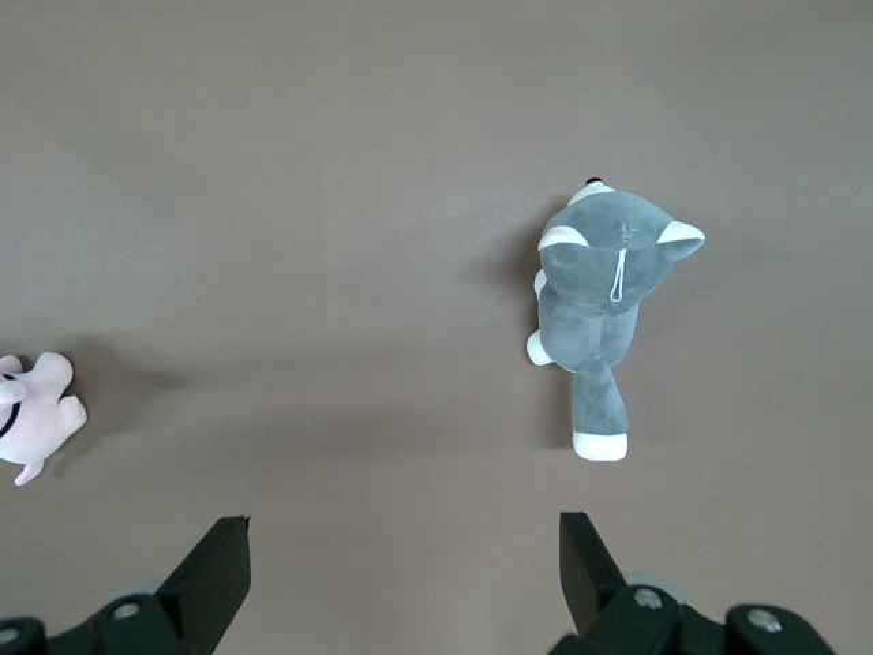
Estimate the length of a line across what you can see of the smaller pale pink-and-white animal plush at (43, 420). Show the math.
Real size ≈ 12.9 cm
Opposite edges: (43, 354), (43, 467)
Apparent size = 467 - 354 = 113 px
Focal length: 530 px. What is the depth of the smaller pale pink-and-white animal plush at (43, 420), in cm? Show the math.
Distance = focal length × real size / apparent size = 530 × 12.9 / 113 = 60.5 cm
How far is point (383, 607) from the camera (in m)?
0.642
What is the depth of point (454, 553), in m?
0.636
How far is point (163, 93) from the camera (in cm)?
57.8
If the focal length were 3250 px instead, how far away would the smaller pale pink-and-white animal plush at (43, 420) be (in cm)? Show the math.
Distance = focal length × real size / apparent size = 3250 × 12.9 / 113 = 371.0 cm
